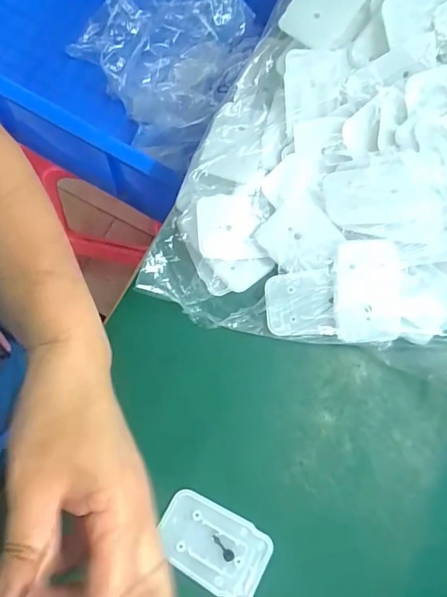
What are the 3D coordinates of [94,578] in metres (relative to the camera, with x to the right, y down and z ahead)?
(-0.047, 0.103, 0.156)

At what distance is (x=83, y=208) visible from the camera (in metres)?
1.070

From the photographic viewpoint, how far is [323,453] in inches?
11.91

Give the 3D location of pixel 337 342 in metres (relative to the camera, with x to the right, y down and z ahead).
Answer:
(0.077, 0.030, 0.311)

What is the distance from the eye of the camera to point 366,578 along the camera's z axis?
0.279 metres

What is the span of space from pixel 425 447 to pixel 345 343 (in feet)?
0.285

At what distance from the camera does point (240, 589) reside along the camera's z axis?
10.58 inches

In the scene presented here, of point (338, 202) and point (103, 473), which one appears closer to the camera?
point (103, 473)

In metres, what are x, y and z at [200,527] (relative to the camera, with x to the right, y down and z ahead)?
(-0.015, 0.146, 0.277)

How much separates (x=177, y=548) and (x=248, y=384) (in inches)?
4.48

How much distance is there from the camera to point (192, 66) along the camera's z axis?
1.846 feet

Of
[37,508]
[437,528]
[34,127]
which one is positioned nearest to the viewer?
[37,508]

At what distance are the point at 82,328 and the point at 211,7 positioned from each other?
1.874 ft

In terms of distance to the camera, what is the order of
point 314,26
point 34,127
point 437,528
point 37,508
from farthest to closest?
point 34,127, point 314,26, point 437,528, point 37,508

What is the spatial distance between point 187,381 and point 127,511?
0.146 m

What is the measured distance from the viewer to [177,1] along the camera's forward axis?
0.608 meters

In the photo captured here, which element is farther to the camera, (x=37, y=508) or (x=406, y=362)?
(x=406, y=362)

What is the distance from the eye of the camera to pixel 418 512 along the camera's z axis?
0.292 meters

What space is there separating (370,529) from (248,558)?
0.265ft

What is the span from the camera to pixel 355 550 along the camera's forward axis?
28.5cm

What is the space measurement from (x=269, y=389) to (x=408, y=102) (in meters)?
0.224

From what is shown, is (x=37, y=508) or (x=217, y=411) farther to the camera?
(x=217, y=411)

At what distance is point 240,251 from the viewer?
1.026 feet
